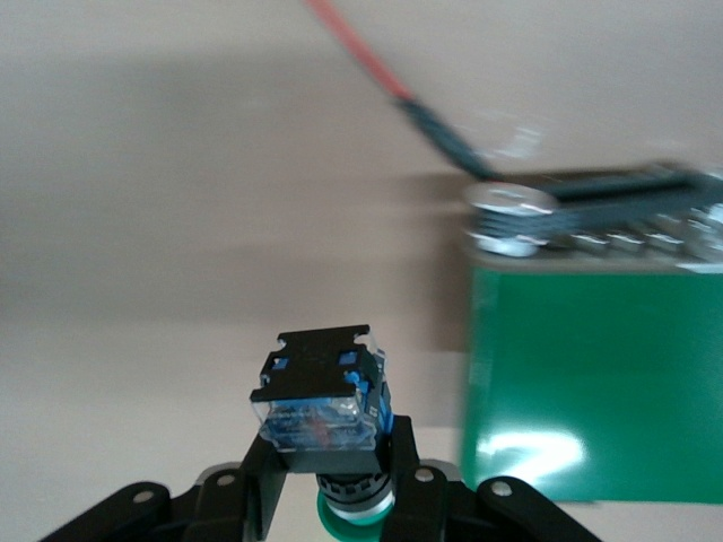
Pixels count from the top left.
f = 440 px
**Question:** Judging by depth only, is the spot at pixel column 450, row 24 nearer to the viewer than the spot at pixel column 458, row 300? Reply YES or NO.
**Answer:** YES

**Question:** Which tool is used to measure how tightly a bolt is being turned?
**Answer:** A torque wrench

**Question:** Depth reading at the green-capped button near column 322, row 395 (cm)?
**Answer:** 11.3cm

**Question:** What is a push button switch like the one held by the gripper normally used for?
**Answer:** It is normally pressed by hand to control an electrical circuit, such as starting or stopping a machine.

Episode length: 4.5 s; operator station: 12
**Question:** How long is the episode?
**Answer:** The episode is 4.5 s long.

**Question:** Which has the larger depth value, the spot at pixel column 122, row 326 or the spot at pixel column 676, row 41?
**Answer:** The spot at pixel column 122, row 326

**Question:** How far is the spot at pixel column 224, row 166 beyond the spot at pixel column 541, row 69 as seen from the camera (cm)?
**Answer:** 3.0cm

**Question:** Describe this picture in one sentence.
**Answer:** Black gripper fingers hold a push button switch with a clear and black body above a pale surface, next to a shiny green object with a dark cord and a red cable along its edge.

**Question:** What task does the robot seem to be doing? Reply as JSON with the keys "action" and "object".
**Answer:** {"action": "holding or moving", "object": "push button switch"}

